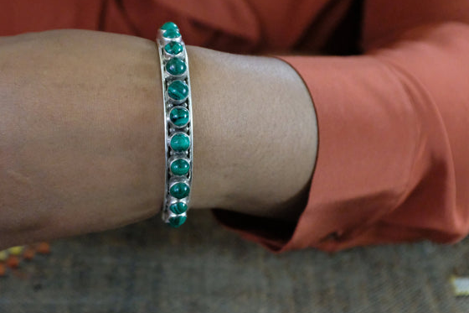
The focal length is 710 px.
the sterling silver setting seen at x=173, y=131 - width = 0.8 centimetres
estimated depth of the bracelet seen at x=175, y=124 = 21.7 centimetres
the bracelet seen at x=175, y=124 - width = 0.8 centimetres
